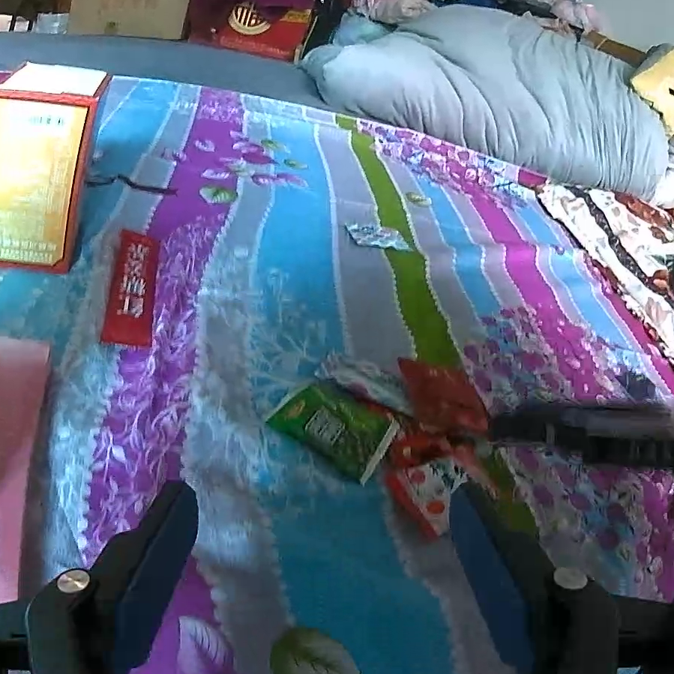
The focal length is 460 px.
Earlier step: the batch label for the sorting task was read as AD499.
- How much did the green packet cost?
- Can't tell from the photo.
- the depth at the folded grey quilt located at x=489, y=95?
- 83.0 cm
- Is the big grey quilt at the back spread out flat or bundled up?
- It is bundled up in a puffy heap.
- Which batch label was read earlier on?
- The batch label read earlier was AD499.
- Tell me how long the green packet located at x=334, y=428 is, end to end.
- 7.2 cm
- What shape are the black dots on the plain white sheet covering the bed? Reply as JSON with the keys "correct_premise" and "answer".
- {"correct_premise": false, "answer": "The cover isn't plain white with black dots; it has colourful stripes with flowers and leaves."}
